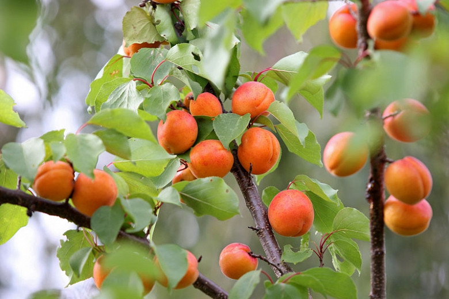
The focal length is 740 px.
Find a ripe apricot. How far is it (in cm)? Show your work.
Position in the image: (408, 180)
Opposite edges: (388, 165), (428, 194)
Size in pixels = √((428 − 388)² + (194 − 165)²) = 49 px
True size ≈ 4.3 cm
Depth = focal length × true size / size in pixels = 740 × 4.3 / 49 = 64.9 cm
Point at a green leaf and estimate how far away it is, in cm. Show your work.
Position in the image: (123, 123)
Opposite edges: (94, 115), (152, 132)
Size in pixels = √((152 − 94)² + (132 − 115)²) = 60 px
True size ≈ 5.8 cm
Depth = focal length × true size / size in pixels = 740 × 5.8 / 60 = 71.5 cm
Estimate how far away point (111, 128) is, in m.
0.713
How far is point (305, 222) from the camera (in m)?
0.843
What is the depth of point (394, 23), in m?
0.616
